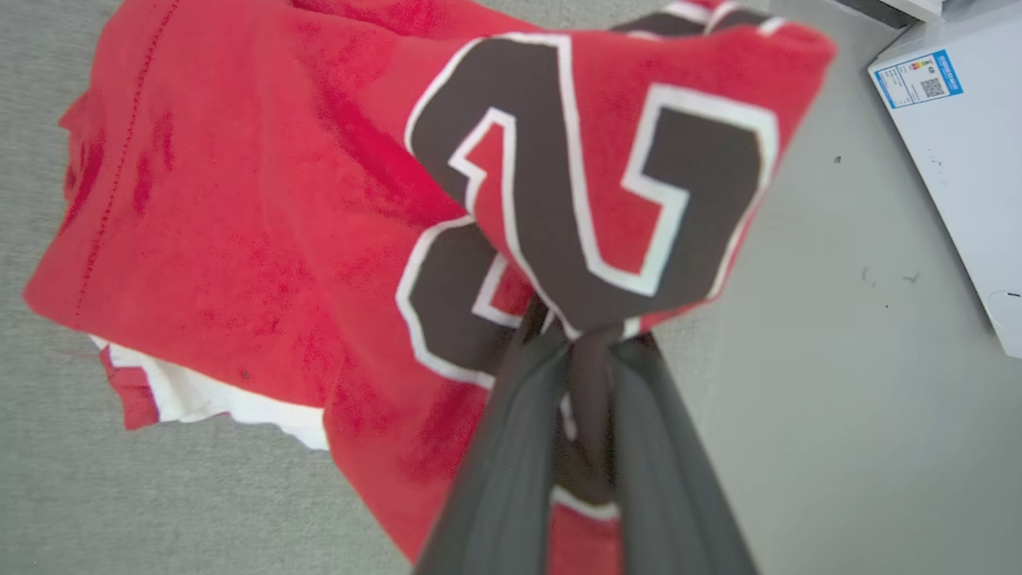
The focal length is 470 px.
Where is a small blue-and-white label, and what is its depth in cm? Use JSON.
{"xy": [915, 79], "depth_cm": 64.5}
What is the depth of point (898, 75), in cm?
65.9
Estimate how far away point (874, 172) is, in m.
0.77
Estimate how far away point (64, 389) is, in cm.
15.8
